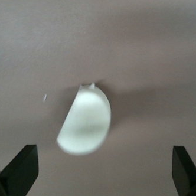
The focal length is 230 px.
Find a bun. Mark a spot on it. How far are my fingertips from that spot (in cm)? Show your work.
Where the fingertips would meet: pixel (104, 159), depth ≈ 16.4 cm
Bun: pixel (85, 123), depth ≈ 21.5 cm
Ahead = object depth - fingertip depth = 21.5 - 16.4 = 5.1 cm
Right of the fingertips ≈ -2.2 cm
Down from the fingertips ≈ -1.4 cm
Distance = √(ahead² + right² + down²) = √(5.1² + (-2.2)² + (-1.4)²) = 5.7 cm
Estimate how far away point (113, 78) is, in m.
0.24
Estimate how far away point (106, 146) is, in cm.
24.9
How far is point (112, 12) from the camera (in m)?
0.22
